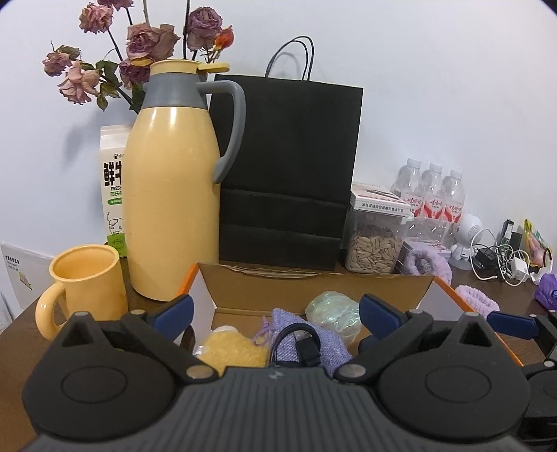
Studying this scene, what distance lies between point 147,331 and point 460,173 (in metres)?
0.646

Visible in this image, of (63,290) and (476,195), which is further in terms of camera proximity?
(476,195)

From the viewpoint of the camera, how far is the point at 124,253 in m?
0.405

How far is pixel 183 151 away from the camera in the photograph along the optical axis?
0.274 meters

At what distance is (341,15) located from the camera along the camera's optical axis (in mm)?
402

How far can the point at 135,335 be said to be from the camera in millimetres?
73

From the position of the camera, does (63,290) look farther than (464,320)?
Yes

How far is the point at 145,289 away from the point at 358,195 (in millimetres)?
346

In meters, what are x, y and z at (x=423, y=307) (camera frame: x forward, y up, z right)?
(0.324, -0.109, 0.213)

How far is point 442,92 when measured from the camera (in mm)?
450

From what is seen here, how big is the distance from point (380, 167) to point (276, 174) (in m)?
0.249

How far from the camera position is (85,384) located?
42 mm

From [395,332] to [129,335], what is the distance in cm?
9.2

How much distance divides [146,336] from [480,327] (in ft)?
0.391

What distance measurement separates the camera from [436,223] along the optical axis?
19.92 inches

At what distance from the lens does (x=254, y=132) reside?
16.11 inches

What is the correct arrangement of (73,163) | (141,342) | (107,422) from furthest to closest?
1. (73,163)
2. (141,342)
3. (107,422)

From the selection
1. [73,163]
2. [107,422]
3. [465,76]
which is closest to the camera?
[107,422]

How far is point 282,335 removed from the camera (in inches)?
7.40

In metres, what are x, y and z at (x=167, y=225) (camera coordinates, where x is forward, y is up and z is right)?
(0.291, 0.007, -0.130)

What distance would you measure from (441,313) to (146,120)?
1.470 feet

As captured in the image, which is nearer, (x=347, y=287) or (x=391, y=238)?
(x=347, y=287)

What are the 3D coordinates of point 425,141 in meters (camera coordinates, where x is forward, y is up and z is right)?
(0.495, 0.206, 0.339)
